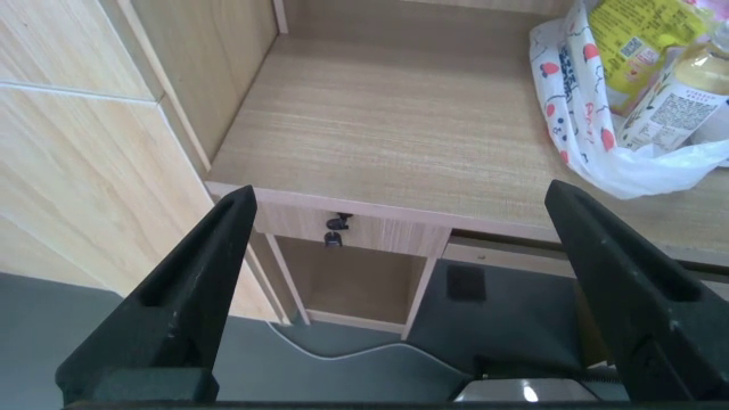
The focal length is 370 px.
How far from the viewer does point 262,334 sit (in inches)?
41.10

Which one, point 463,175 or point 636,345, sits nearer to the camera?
point 636,345

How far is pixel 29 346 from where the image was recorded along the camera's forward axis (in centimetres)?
101.4

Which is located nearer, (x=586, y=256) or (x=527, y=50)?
(x=586, y=256)

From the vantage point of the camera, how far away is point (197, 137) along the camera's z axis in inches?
16.96

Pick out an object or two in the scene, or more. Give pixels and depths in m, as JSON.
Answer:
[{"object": "bag", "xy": [580, 125], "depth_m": 0.450}]

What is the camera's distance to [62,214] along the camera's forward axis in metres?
0.613

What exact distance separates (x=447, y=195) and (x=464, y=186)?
27mm

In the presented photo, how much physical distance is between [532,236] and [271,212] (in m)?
0.339

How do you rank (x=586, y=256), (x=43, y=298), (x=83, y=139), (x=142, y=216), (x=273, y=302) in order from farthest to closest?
1. (x=43, y=298)
2. (x=273, y=302)
3. (x=142, y=216)
4. (x=83, y=139)
5. (x=586, y=256)

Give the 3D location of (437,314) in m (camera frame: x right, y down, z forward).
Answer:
(0.220, 0.301, 1.068)

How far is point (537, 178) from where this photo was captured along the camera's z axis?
0.470m

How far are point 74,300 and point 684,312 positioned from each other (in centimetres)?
139.7

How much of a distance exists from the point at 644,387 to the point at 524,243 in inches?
18.01

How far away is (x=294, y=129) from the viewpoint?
50.0 cm

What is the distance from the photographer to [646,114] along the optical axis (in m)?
0.432

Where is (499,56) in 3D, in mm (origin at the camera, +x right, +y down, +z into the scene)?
(227, -255, 607)

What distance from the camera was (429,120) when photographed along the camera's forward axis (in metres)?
0.520
